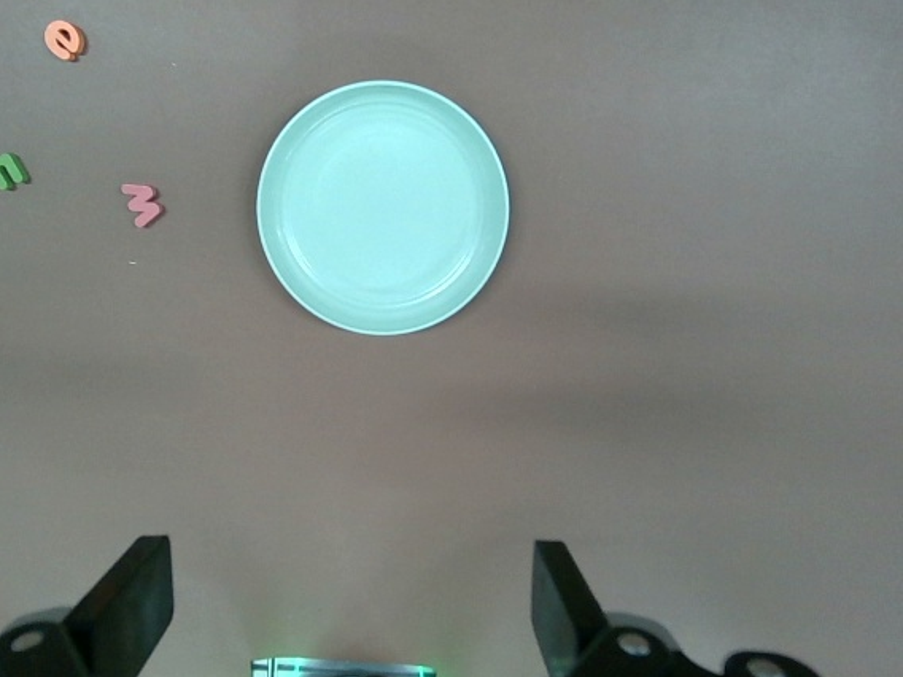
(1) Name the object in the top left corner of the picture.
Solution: An orange letter "e"
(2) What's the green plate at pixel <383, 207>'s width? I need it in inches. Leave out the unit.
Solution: 7.8
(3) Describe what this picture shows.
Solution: A gripper's two dark fingers are open above a grey-brown surface with a round light turquoise plate and three small colored letter-shaped pieces at the left.
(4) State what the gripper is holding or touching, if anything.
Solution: The gripper doesn't appear to be holding or touching anything.
